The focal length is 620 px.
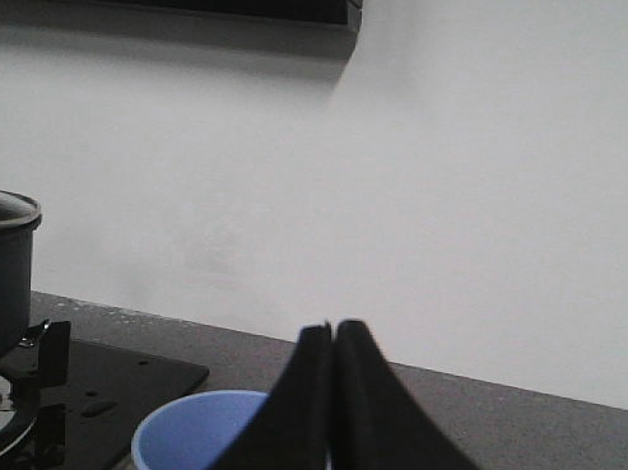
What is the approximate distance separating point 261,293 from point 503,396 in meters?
0.243

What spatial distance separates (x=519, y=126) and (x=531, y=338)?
7.39 inches

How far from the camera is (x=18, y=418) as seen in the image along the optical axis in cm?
43.0

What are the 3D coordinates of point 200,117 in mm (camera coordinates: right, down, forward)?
(-109, -113, 601)

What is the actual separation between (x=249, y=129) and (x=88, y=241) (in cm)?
21.3

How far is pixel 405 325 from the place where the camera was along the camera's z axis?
58.5 centimetres

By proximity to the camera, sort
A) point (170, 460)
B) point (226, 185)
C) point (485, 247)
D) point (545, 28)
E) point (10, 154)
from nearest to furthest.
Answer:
point (170, 460)
point (545, 28)
point (485, 247)
point (226, 185)
point (10, 154)

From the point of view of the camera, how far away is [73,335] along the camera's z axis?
1.935ft

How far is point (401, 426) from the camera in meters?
0.079

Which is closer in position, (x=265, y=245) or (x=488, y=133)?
(x=488, y=133)

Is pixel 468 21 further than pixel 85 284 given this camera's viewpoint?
No

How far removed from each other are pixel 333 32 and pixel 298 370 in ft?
1.641

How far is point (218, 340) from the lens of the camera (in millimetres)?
603

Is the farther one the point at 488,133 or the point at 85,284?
the point at 85,284

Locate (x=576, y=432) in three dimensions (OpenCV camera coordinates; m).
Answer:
(0.210, 0.157, 0.504)

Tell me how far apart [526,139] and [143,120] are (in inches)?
14.29

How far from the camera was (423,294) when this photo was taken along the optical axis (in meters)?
0.575

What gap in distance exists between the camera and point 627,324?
1.741 feet

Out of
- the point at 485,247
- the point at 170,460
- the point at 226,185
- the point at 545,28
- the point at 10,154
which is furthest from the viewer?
the point at 10,154

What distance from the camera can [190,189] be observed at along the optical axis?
24.31 inches

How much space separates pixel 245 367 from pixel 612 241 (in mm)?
332

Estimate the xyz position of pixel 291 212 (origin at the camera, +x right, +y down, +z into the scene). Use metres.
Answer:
(-0.022, -0.022, 0.594)

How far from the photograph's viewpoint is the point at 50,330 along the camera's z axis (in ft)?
1.482
